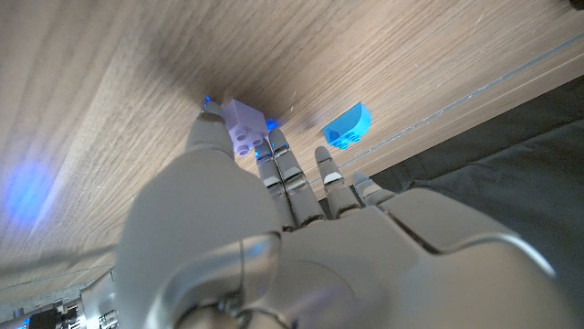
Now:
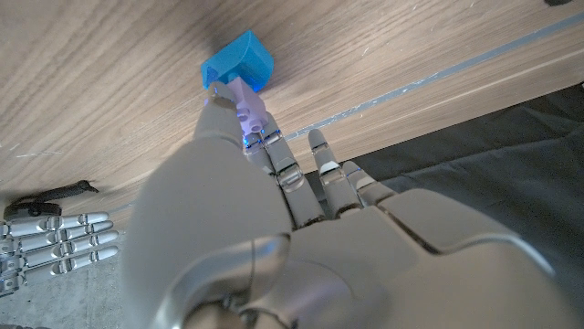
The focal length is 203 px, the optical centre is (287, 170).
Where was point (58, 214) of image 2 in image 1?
hidden
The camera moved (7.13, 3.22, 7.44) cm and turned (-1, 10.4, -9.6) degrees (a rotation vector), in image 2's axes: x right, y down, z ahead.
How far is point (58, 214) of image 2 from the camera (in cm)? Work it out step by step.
Same point in image 1: hidden, so can't triangulate
Estimated depth ≈ 38.5 cm
